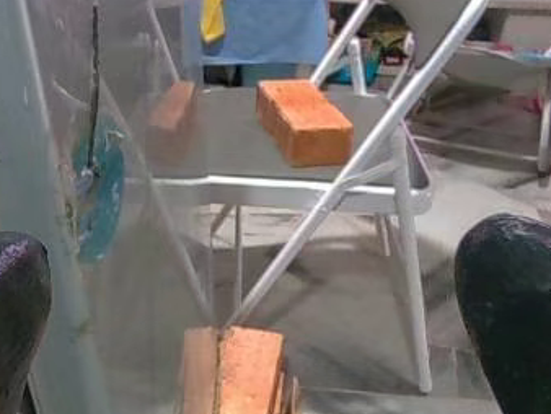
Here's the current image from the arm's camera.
How far into the scene is the point at (x=284, y=145), counting from the camera? Tell me briefly. Answer: The camera is 1031 millimetres from the point at (x=284, y=145).
For this image, determine the depth of the point at (x=75, y=333). Tell me briefly. Answer: The depth is 313 millimetres.
Can you tell me which is farther away, the point at (x=413, y=183) or the point at (x=330, y=59)? Tell me briefly. Answer: The point at (x=330, y=59) is more distant.
Where along the depth axis is the point at (x=100, y=4), counting from the camera? Tell me briefly. Answer: Looks like 331 millimetres.
For this image, determine the depth of the point at (x=480, y=320). Tell me briefly. Answer: It's 99 millimetres away.
what depth is the point at (x=519, y=220) at
Tell me briefly. Answer: Maybe 104 millimetres.
